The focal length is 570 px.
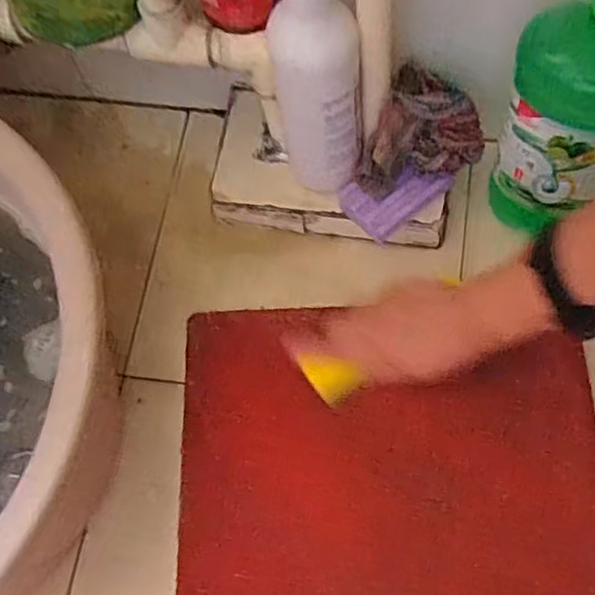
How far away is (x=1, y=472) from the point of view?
425 mm

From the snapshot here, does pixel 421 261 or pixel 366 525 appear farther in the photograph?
pixel 421 261

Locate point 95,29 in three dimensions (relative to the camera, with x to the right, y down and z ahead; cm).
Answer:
(-14.4, -19.0, 51.4)

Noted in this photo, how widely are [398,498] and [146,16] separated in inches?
16.89

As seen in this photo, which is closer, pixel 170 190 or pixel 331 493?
pixel 331 493

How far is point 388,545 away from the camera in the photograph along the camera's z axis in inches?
18.39

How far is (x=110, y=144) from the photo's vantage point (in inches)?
26.65

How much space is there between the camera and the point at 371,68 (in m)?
0.51

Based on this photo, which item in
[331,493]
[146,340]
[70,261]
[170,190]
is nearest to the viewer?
[70,261]

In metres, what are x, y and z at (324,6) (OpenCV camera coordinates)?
(0.023, -0.183, 0.427)

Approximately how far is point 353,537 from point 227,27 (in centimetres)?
42.5

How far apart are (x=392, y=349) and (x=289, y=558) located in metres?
0.20

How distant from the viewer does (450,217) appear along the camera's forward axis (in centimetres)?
58.2

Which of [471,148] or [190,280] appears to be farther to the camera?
[190,280]

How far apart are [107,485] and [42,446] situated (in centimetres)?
13.7

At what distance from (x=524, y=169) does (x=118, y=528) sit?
46.8cm

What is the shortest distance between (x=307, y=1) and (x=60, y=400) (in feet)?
1.00

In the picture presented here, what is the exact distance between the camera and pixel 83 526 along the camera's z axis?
49.0cm

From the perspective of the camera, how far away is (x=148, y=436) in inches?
20.87

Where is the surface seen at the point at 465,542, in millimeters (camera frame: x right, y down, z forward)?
(148, 215, 460)

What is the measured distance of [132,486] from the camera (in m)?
0.51

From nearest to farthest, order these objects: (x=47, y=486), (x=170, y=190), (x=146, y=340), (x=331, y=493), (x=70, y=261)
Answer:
(x=47, y=486), (x=70, y=261), (x=331, y=493), (x=146, y=340), (x=170, y=190)

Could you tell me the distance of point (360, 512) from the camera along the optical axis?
48.2 cm
